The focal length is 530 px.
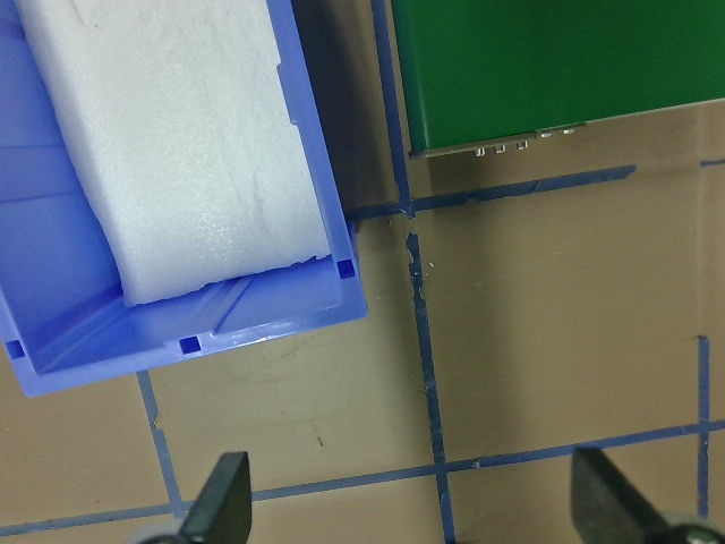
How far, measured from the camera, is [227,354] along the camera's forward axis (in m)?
0.44

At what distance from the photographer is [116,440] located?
45.2 cm

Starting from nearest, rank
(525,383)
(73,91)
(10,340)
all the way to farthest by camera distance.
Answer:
(10,340) → (73,91) → (525,383)

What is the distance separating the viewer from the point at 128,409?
446 mm

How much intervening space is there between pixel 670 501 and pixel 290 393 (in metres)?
0.37

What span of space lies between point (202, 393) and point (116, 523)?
15.3 centimetres

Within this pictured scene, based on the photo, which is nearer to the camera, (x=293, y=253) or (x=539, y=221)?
(x=293, y=253)

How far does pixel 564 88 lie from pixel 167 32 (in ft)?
0.86

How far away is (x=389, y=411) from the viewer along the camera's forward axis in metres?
0.45

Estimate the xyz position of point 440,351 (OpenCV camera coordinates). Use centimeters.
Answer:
(6.3, 6.6, 44.2)

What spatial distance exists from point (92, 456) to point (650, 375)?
0.49 metres

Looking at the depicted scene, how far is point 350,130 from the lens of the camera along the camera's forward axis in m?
0.40

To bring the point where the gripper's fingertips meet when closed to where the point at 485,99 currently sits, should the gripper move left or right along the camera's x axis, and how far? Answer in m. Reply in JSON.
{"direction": "right", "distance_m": 0.063}

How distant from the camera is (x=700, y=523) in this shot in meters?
0.49

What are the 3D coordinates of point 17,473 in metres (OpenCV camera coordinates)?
(-0.305, 0.174, 0.457)

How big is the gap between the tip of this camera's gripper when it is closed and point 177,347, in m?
0.18

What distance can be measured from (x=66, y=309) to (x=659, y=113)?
0.44m

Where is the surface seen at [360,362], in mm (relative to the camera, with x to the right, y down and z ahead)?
(-4, 74, 442)

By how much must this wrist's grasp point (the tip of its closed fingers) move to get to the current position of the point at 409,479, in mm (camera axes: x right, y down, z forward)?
(27, 127, 311)

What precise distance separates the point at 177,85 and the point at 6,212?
134 mm

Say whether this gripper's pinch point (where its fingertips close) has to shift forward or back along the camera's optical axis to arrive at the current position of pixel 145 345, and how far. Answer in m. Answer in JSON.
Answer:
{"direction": "forward", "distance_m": 0.139}

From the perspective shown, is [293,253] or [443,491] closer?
[293,253]

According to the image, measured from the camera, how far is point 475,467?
470 millimetres

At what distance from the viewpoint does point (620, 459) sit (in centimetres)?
47.4

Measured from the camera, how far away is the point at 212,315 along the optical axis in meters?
0.32

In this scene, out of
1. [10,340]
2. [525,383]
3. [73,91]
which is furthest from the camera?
[525,383]
